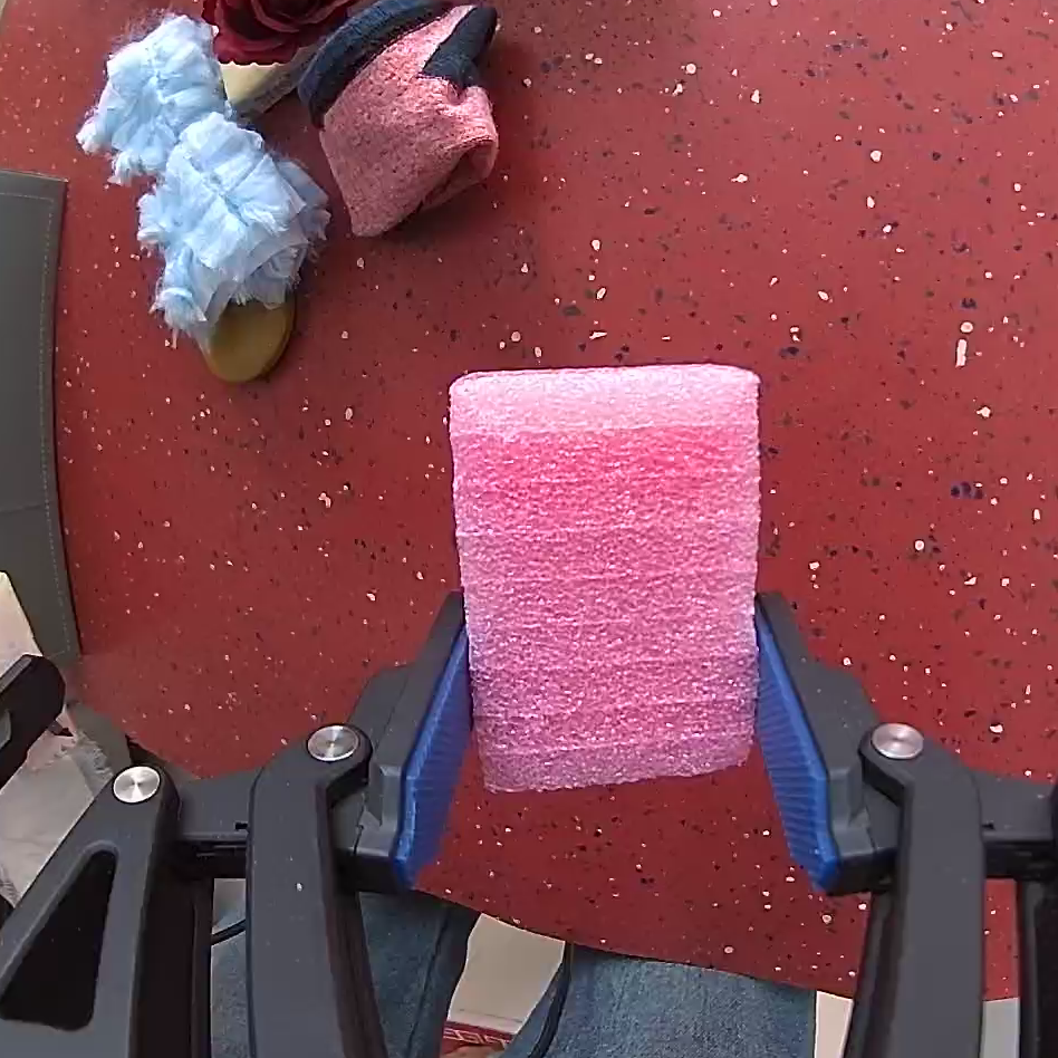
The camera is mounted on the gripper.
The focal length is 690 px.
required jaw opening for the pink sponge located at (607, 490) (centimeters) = 4.5
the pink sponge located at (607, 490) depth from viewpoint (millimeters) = 100
